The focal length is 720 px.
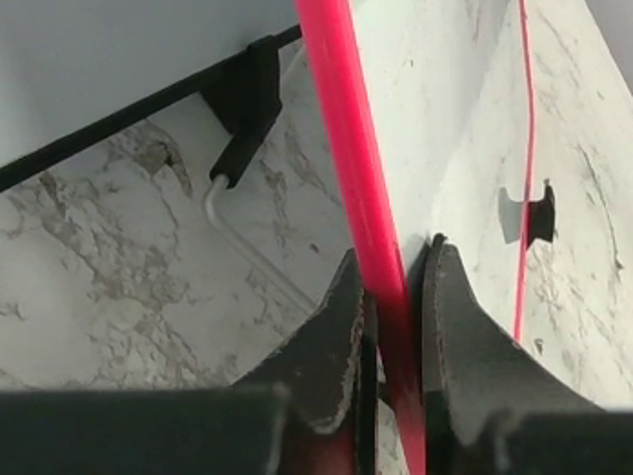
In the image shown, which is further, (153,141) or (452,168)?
(153,141)

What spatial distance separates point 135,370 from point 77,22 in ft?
0.381

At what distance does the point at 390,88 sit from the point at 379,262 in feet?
0.098

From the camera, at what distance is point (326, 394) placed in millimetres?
82

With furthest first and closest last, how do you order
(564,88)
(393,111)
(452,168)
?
(564,88) > (452,168) > (393,111)

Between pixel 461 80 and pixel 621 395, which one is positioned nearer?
pixel 461 80

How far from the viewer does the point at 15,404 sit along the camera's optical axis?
0.038 m

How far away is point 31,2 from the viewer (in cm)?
23.4

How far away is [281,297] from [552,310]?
0.216 metres

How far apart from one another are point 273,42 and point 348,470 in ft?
0.667

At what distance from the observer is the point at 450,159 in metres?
0.173

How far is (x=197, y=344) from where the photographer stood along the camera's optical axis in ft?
0.773

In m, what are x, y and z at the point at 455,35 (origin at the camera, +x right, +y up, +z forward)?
(0.039, 0.056, 0.192)

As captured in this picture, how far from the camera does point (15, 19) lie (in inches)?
8.97

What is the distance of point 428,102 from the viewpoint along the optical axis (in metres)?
0.152

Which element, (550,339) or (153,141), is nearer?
(153,141)

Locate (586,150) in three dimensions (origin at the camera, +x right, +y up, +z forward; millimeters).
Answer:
(226, 73, 571)

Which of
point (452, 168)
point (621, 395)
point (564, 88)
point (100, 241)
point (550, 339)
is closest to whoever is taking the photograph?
point (452, 168)

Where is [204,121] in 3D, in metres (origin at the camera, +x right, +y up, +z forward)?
(-0.041, 0.044, 0.273)

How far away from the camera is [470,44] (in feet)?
0.716

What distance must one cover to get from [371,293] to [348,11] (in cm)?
4.6

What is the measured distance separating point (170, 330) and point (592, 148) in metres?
0.464

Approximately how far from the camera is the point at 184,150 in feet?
0.857
